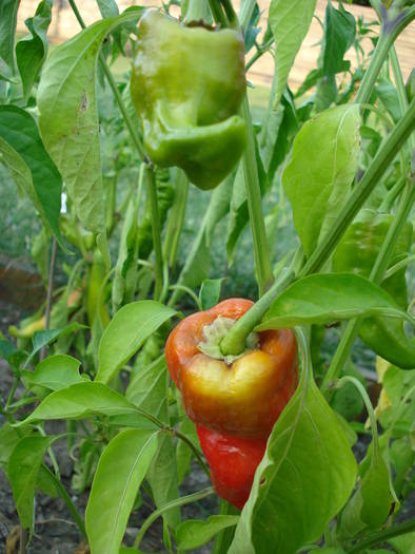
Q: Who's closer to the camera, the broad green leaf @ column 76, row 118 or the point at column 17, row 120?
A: the broad green leaf @ column 76, row 118
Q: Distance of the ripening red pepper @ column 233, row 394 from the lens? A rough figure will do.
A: 57 centimeters
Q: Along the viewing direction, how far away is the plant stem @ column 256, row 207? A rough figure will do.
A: 58 centimeters
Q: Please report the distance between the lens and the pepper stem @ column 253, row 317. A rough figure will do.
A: 57 centimeters
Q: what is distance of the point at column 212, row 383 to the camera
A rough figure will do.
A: 58 centimeters
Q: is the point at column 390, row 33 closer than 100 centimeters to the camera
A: yep
